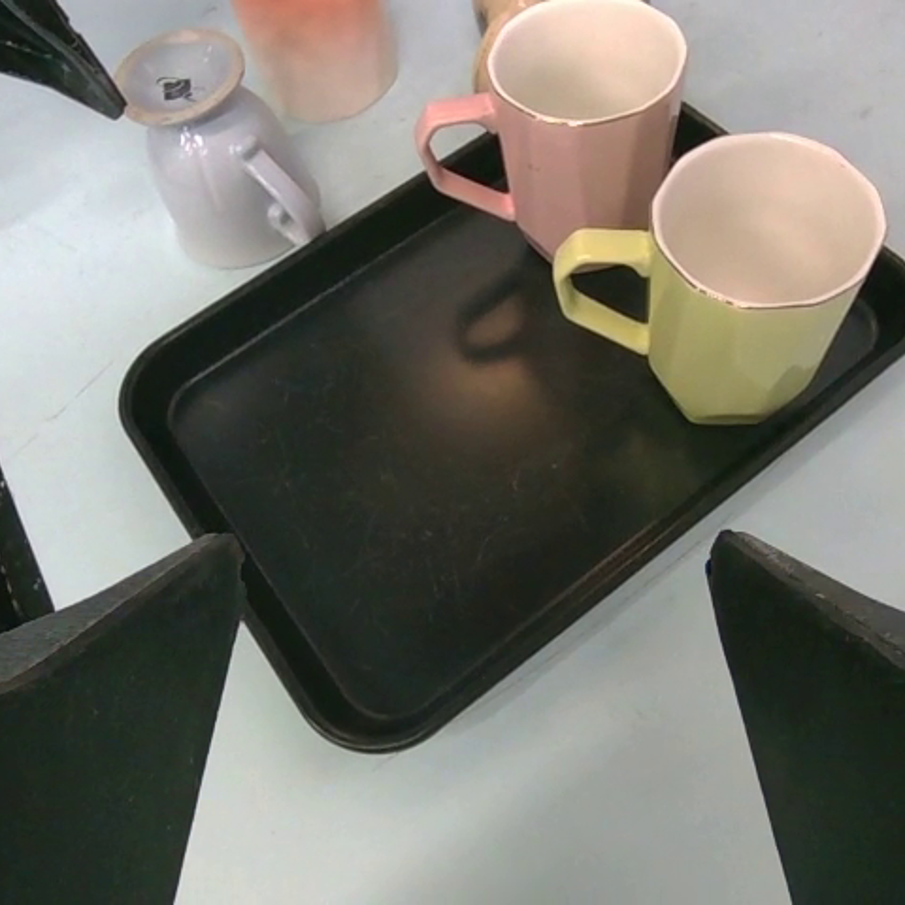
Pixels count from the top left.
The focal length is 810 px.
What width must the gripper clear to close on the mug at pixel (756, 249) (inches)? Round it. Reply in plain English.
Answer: The width of the mug at pixel (756, 249) is 4 inches.
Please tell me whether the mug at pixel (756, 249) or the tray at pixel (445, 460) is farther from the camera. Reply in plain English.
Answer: Comparing the tray at pixel (445, 460) and the mug at pixel (756, 249), the more distant object is the tray.
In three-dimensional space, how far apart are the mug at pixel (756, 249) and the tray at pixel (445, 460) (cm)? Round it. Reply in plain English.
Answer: The vector from the mug at pixel (756, 249) to the tray at pixel (445, 460) has a length of 17 centimeters.
